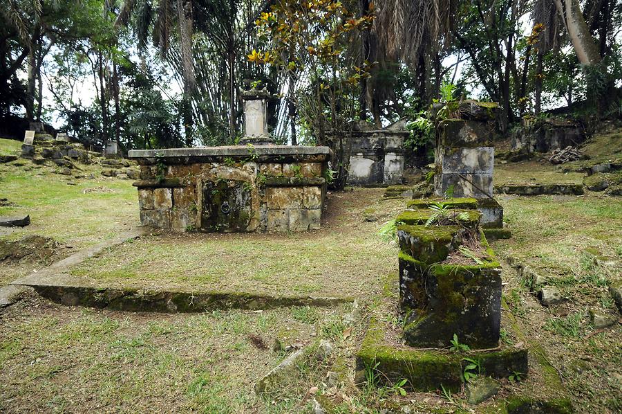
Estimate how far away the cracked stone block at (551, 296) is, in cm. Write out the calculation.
Opposite edges: (538, 296), (561, 296)
Actual size ≈ 15.9 cm
Size in the image = 561 - 538 = 23 px
Focal length ≈ 350 px
Distance from the camera = focal length · actual size / size in the image = 350 · 15.9 / 23 = 242.0 cm
